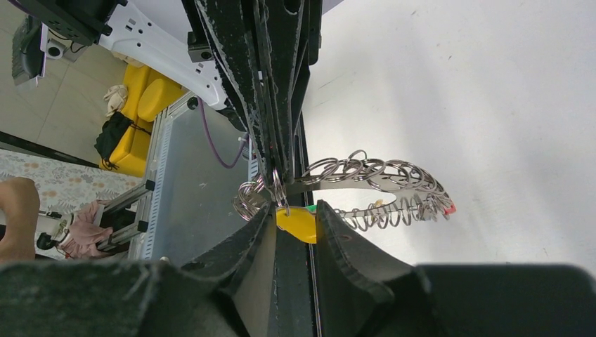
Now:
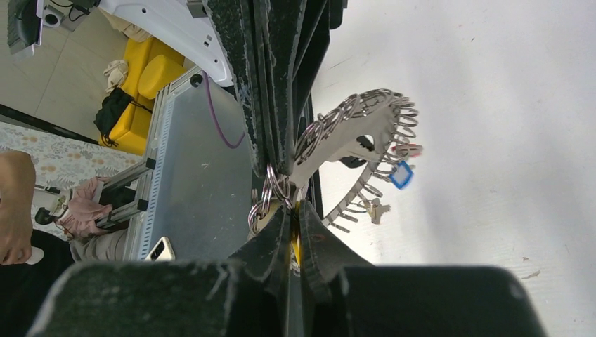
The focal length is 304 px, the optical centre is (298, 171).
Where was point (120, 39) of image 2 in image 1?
[120, 65]
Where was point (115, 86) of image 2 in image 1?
[115, 110]
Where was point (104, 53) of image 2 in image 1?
[104, 78]
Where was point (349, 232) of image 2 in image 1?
hidden
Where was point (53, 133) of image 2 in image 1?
[54, 159]
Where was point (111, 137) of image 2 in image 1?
[111, 160]
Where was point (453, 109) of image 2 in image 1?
[435, 123]
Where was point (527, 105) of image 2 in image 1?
[502, 117]
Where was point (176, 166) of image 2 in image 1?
[174, 186]
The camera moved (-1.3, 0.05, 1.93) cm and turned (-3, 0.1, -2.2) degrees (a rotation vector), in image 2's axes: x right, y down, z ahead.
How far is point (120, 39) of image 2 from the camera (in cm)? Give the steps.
Same point in image 1: (120, 65)
Lens distortion: small
With the camera's turn undone = (120, 65) rotated by (3, -0.1, 2.2) degrees = (120, 40)
Shift in y = 40 - 39 = 1 px, too small to triangulate
Depth ≈ 279.8 cm
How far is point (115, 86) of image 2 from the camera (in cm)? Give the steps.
Same point in image 1: (115, 110)
Lens distortion: small
With the camera's turn undone = (115, 110) rotated by (3, -0.1, 2.2) degrees = (115, 86)
Shift in x = 115 - 115 = 0 px, too small to triangulate
Depth ≈ 249.4 cm
